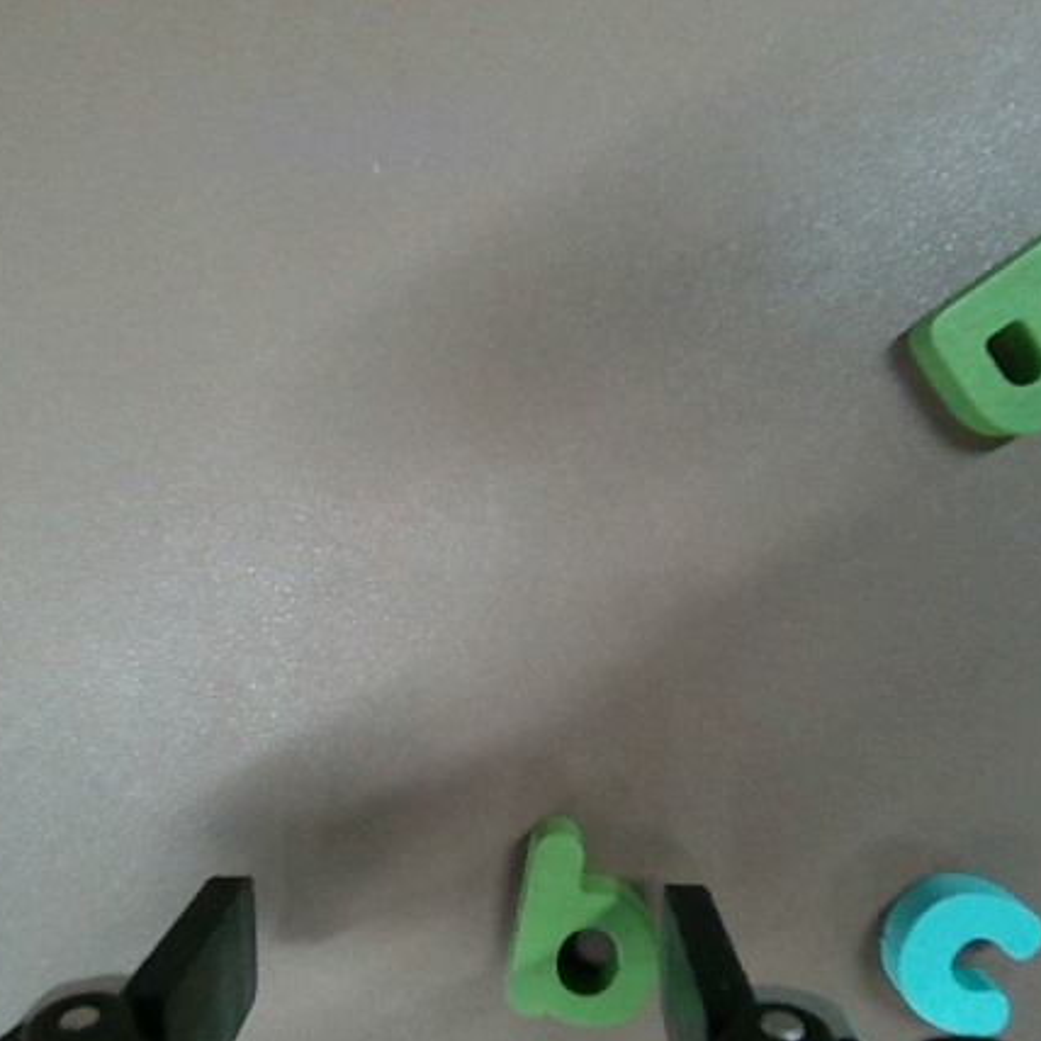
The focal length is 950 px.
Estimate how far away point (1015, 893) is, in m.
0.162
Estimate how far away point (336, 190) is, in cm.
15.1
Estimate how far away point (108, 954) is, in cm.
16.6
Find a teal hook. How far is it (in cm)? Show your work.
Pixel: (959, 949)
Edges: (923, 1019), (986, 880)
Size in the image = √((986 - 923)² + (1019 - 880)²) = 153 px
True size ≈ 2.5 cm
Distance = focal length × true size / size in the image = 950 × 2.5 / 153 = 15.5 cm
